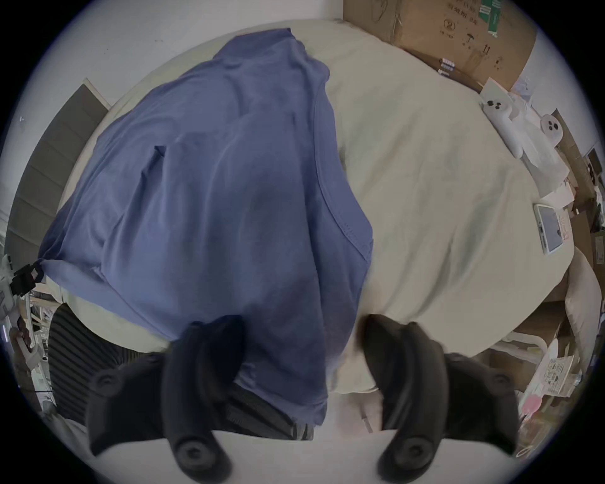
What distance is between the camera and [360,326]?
0.337 ft

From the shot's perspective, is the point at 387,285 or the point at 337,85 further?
the point at 337,85

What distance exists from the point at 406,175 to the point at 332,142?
0.193 feet

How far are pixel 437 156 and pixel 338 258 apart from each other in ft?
0.396

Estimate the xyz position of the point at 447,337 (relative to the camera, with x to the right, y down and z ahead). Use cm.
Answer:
(10.1, 6.7, 8.5)

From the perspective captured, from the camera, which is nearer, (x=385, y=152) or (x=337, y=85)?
(x=385, y=152)

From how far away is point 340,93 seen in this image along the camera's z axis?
13.1 cm

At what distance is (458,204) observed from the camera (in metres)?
0.099

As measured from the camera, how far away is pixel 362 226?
106 mm

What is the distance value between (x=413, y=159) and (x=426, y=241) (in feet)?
0.208

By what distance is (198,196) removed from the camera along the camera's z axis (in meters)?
0.117

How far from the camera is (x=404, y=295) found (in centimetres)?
9.4

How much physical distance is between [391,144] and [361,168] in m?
0.038

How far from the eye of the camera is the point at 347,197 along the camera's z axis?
11.0cm

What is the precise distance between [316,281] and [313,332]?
32 millimetres

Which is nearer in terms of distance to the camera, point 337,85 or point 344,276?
point 344,276

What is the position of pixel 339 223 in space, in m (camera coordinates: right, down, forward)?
(0.023, -0.011, 0.107)

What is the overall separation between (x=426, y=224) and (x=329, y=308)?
0.084m

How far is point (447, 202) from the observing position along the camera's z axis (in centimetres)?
10.1

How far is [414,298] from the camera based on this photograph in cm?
9.2

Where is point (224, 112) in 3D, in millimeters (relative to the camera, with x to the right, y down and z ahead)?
(-68, -112, 119)
